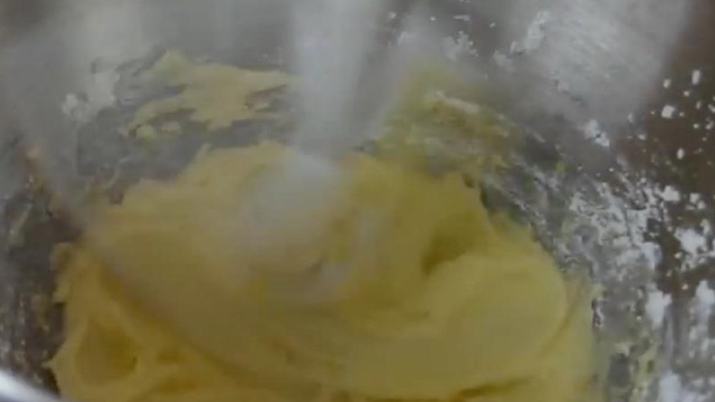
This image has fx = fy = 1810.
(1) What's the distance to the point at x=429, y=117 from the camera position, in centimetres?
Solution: 49
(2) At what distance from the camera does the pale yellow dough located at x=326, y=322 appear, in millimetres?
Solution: 464
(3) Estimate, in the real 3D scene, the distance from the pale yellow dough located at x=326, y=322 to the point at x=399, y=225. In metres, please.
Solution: 0.04
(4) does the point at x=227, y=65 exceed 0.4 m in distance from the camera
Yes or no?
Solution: yes
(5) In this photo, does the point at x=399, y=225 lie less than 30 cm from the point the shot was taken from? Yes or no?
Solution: no
